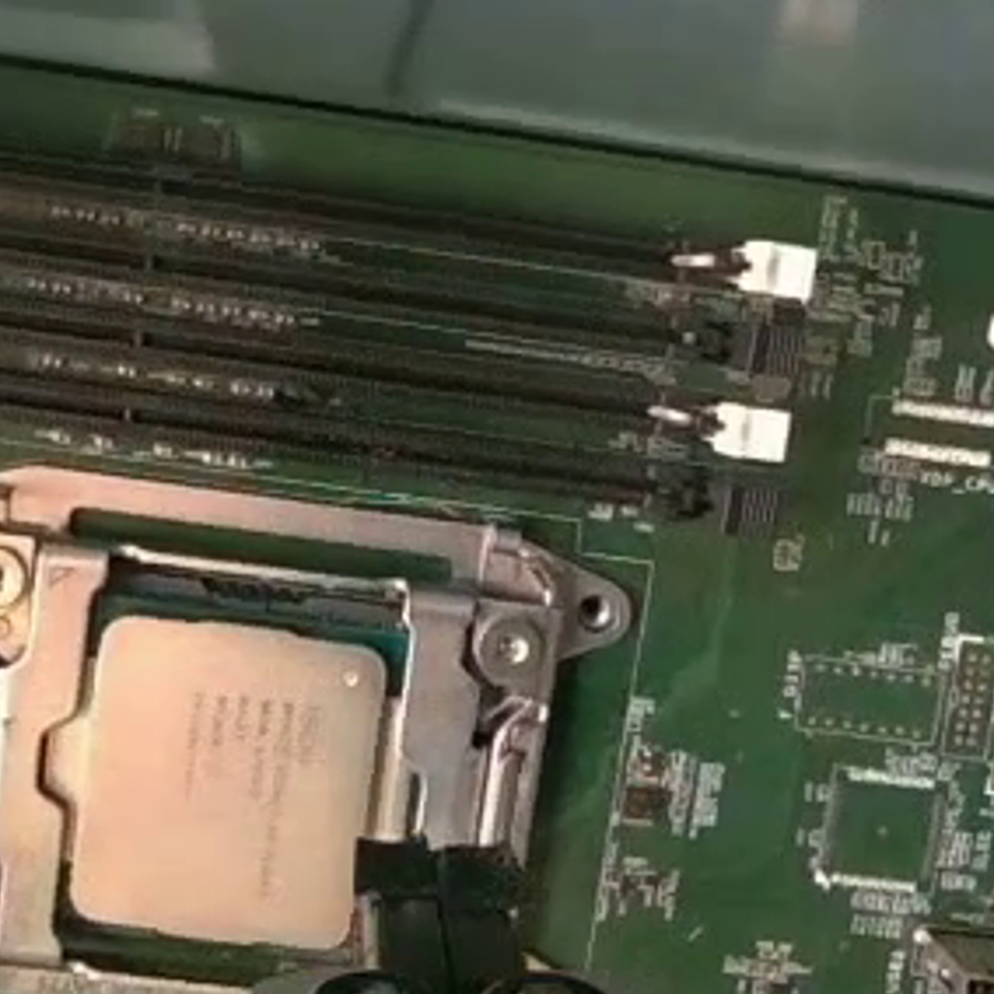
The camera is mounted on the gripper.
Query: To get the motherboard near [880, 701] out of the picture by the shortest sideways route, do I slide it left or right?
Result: Right.
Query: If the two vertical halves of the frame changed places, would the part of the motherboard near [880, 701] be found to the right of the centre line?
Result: No.
